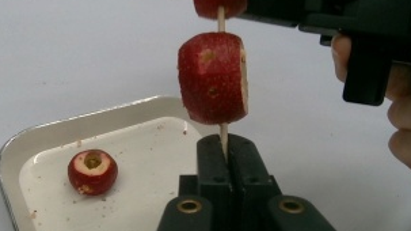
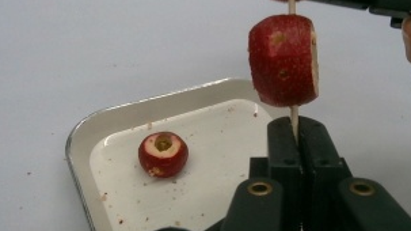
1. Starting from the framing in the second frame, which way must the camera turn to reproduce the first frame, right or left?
right
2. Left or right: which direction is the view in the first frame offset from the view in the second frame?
right
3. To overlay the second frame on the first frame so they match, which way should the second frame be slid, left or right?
left
